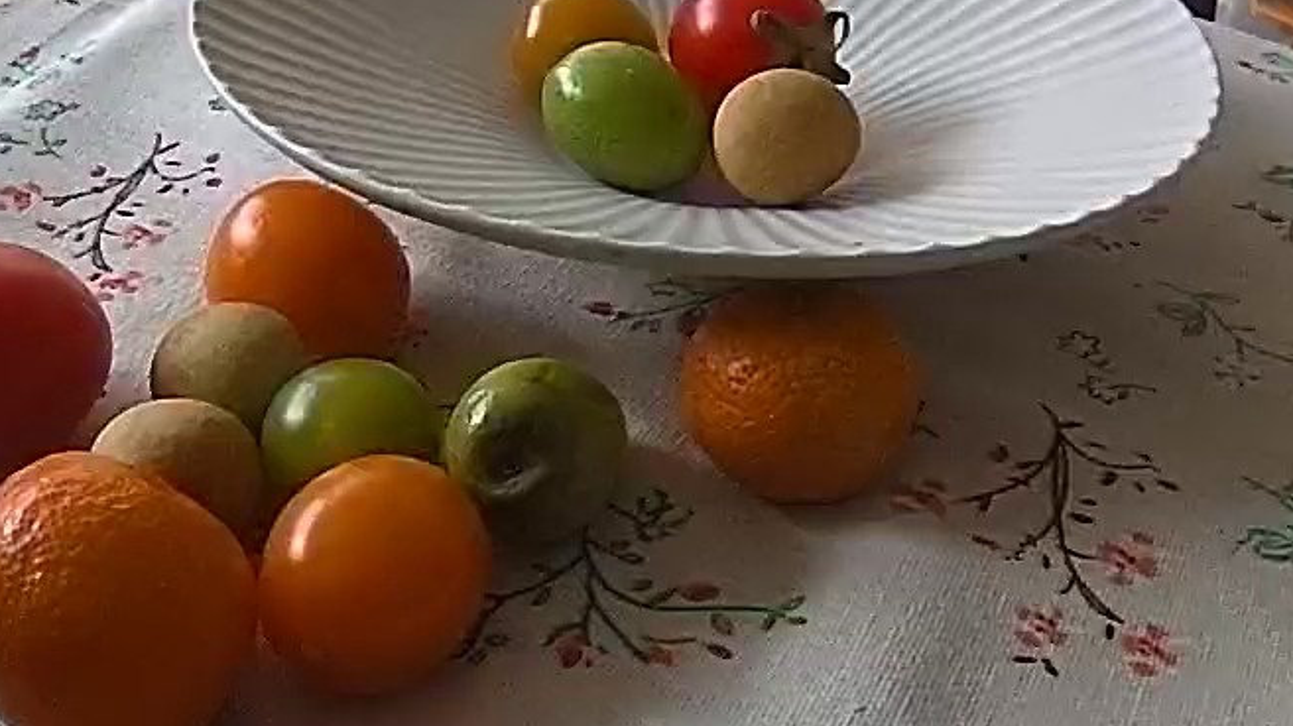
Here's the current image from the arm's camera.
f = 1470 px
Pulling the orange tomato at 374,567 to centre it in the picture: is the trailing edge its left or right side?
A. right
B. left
B
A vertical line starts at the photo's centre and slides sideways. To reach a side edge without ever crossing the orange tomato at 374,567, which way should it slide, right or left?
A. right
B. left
A
